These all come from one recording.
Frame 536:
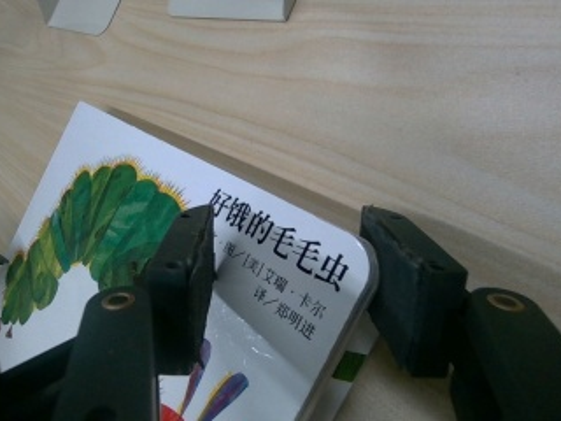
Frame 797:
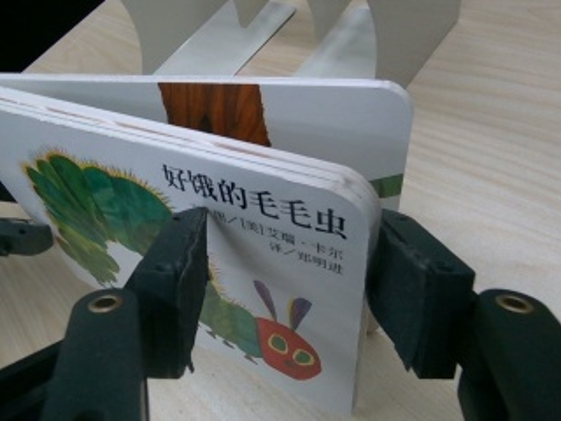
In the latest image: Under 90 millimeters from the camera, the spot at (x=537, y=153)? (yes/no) No
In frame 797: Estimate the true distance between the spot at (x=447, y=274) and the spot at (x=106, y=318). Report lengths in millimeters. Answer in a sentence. It comes to 59 millimeters.
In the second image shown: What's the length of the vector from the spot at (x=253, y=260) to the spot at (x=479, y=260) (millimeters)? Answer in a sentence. I get 139 millimeters.
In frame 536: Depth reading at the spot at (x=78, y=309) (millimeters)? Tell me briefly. About 148 millimeters.
